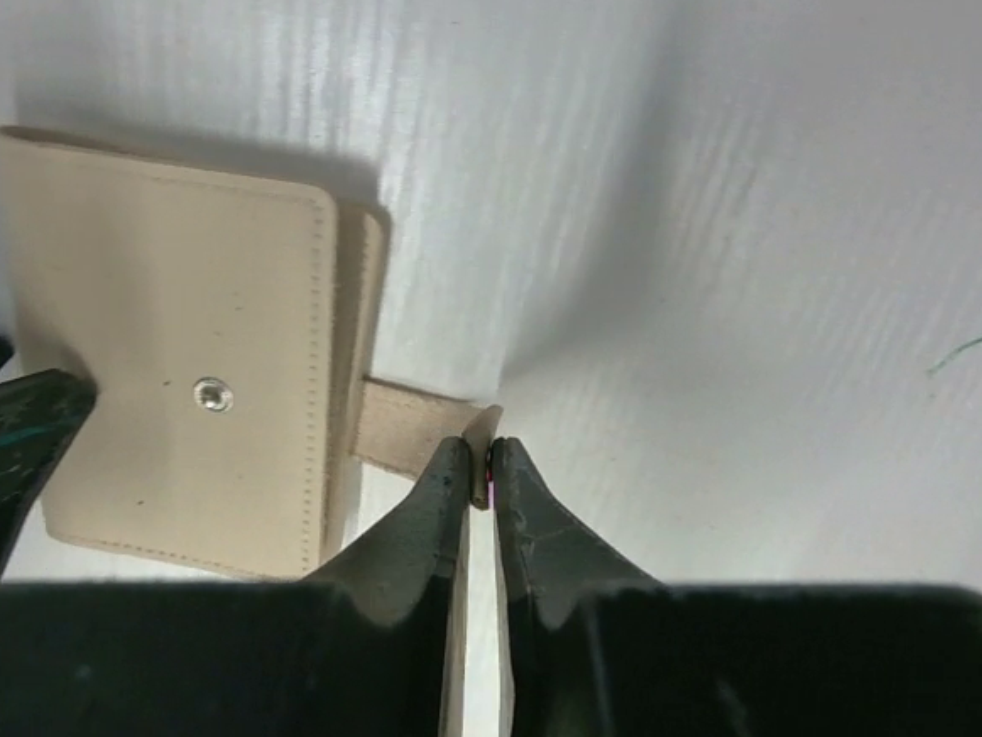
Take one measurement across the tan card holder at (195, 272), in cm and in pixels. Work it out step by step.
True span ≈ 11.0 cm
Opposite edges: (17, 328), (494, 424)
Span in the image = √((494 - 17)² + (424 - 328)²) = 487 px
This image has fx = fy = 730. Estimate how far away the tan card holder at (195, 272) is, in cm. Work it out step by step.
Distance from the camera = focal length · true span / span in the image = 730 · 11.0 / 487 = 16.5 cm
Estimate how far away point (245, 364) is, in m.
0.158
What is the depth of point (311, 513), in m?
0.175
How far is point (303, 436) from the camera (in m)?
0.165
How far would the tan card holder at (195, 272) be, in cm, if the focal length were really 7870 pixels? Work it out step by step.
Distance from the camera = focal length · true span / span in the image = 7870 · 11.0 / 487 = 177.8 cm
